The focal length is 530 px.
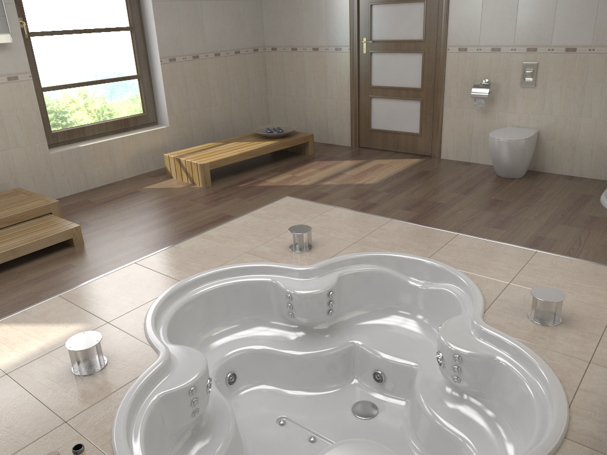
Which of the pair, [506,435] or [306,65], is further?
[306,65]

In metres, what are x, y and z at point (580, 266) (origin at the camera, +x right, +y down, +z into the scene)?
(1.58, 0.22, 3.00)

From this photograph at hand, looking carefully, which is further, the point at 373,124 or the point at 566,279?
the point at 373,124

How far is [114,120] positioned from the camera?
505 cm

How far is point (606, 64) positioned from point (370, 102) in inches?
86.9

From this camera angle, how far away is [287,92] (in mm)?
6202

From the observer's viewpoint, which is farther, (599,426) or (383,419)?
(383,419)

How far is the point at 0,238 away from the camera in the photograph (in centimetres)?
342

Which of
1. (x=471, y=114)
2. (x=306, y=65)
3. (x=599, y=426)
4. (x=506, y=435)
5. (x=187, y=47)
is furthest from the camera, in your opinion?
(x=306, y=65)

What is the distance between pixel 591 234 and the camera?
3.39m

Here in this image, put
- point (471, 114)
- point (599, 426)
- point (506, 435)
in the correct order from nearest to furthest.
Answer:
1. point (599, 426)
2. point (506, 435)
3. point (471, 114)

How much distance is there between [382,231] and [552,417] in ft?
6.05

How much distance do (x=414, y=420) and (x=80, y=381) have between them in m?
1.61

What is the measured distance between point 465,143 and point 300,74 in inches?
81.7

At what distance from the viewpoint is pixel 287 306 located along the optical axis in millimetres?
3040

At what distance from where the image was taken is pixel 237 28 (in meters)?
5.82

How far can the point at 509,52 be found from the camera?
14.9 ft

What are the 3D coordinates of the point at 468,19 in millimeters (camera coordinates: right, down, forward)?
(1463, -1841, 4659)

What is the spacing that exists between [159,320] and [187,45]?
11.6 feet

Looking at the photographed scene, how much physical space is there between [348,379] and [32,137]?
3.22 metres

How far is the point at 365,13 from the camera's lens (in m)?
5.27

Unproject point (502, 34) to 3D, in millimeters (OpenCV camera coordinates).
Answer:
(1711, -1660, 4523)

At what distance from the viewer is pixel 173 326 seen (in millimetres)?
2828
